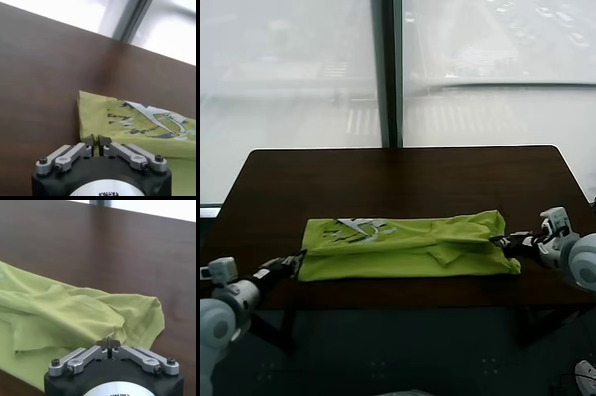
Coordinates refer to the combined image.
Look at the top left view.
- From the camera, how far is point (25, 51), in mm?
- 385 mm.
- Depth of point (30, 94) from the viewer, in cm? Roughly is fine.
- 30 cm.
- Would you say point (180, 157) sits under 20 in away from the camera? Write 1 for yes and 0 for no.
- 1
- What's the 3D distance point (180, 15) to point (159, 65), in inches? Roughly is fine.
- 13 in.
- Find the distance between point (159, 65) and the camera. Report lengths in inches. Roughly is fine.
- 23 in.
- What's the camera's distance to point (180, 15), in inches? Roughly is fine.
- 30 in.
